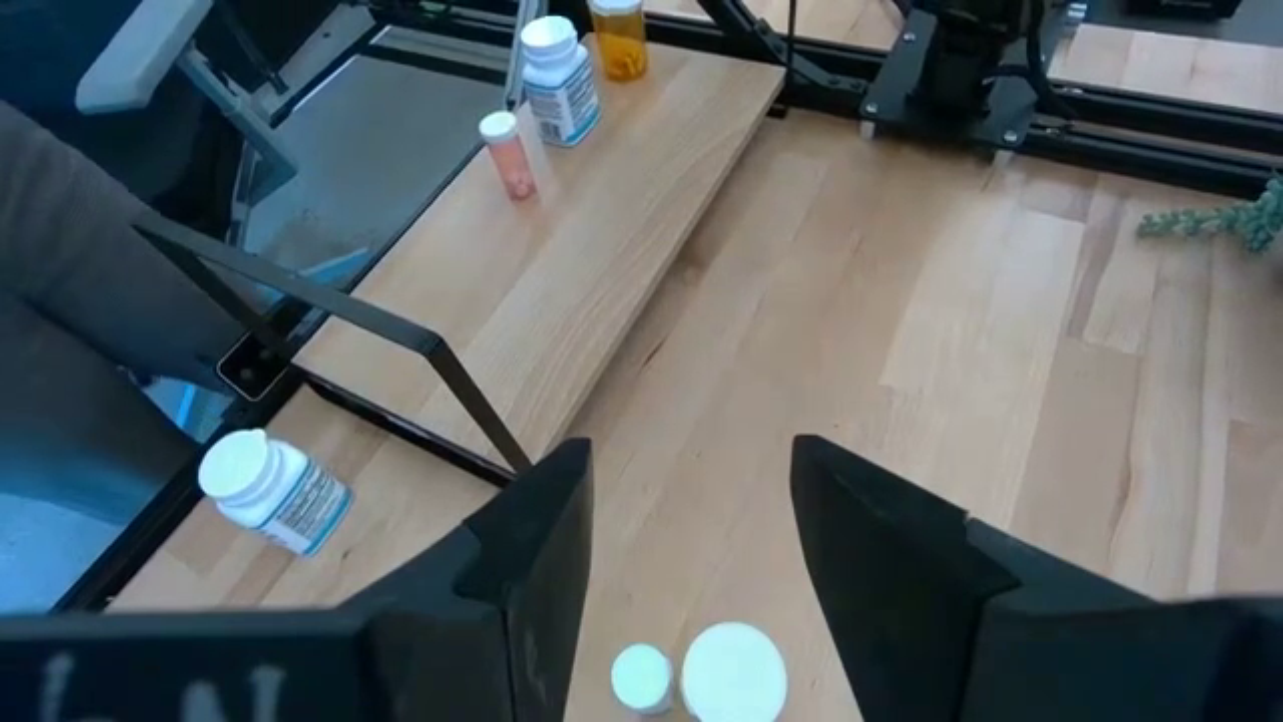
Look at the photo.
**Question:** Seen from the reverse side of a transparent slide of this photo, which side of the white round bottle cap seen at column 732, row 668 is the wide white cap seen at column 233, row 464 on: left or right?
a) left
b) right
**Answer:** b

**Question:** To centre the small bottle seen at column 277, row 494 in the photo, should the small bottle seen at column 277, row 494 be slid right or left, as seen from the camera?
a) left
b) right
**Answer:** b

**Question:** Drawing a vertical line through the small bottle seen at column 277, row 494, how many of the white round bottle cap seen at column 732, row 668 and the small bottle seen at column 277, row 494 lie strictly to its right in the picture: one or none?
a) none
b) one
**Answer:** b

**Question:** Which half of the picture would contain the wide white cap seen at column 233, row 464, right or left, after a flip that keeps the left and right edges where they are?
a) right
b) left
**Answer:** b

